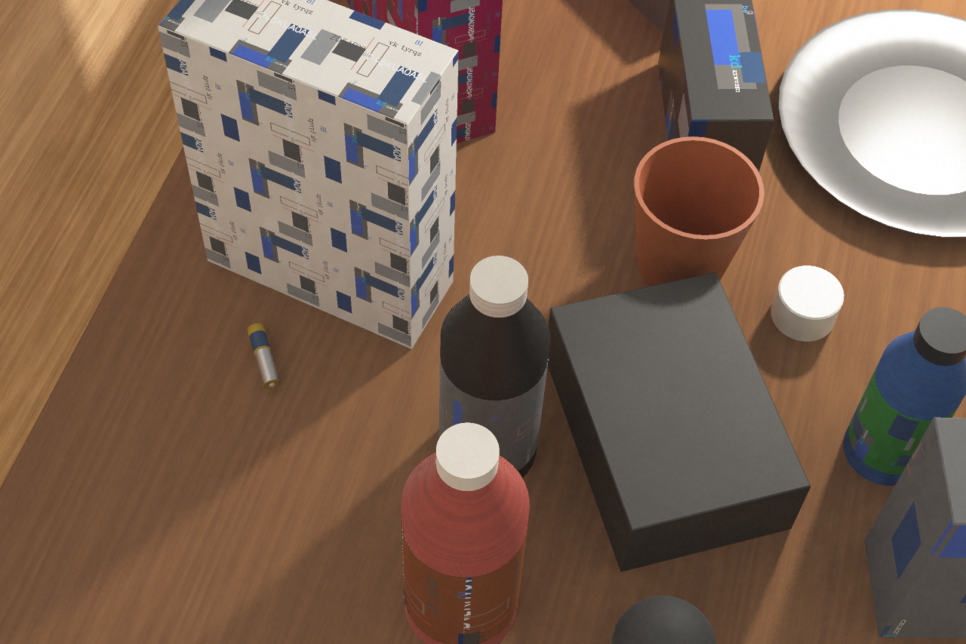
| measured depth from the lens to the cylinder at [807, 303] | 95.7 centimetres |
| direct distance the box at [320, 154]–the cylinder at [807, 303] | 32.9 centimetres |
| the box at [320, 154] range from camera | 83.6 centimetres |
